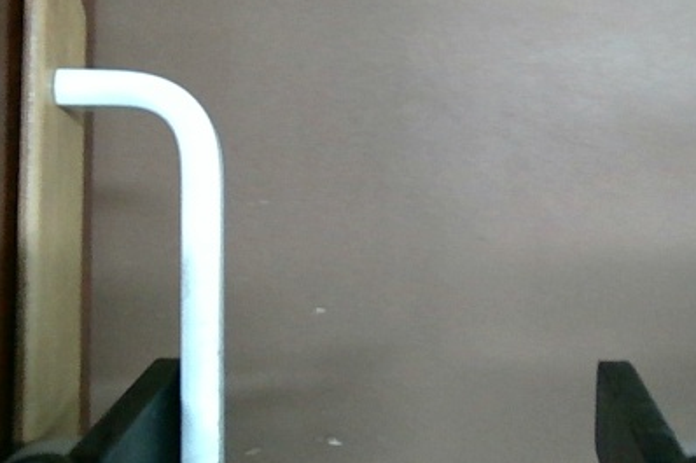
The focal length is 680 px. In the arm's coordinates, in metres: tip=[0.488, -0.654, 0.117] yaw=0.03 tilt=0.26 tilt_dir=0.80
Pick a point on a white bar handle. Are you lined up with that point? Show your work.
White bar handle: pixel (77, 88)
Spot straight below the gripper: (359, 313)
Gap right in the image ≈ -0.065 m
Gap up in the image ≈ 0.070 m
Image right, in the arm's axes = (cos(yaw), sin(yaw)) = (cos(0.03), sin(0.03)) = (1.000, 0.030)
Image up, in the arm's axes = (-sin(yaw), cos(yaw)) = (-0.030, 1.000)
Move = gap right × image right + gap up × image up = -0.065 × (1.000, 0.030) + 0.070 × (-0.030, 1.000) = (-0.067, 0.068) m
Goal = tip + move = (0.488, -0.654) + (-0.067, 0.068) = (0.421, -0.586) m
Length of the move = √((-0.067)² + 0.068²) = 0.095 m
Lined up (within 0.02 m)? 0.095 ≥ 0.02, so no
